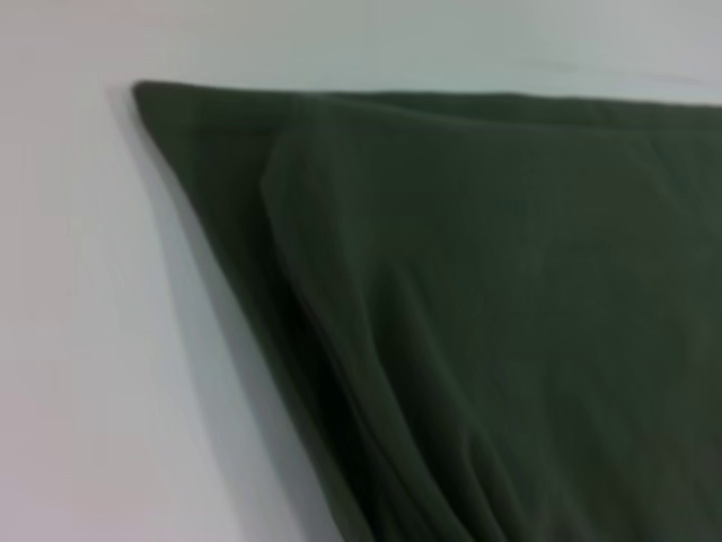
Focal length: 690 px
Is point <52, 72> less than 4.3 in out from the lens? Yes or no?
no

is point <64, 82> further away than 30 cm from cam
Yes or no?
no

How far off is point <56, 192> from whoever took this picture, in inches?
roughly 9.1 in

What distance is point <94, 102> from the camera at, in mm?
roughly 255 mm

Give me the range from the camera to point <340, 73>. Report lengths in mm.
roughly 319 mm

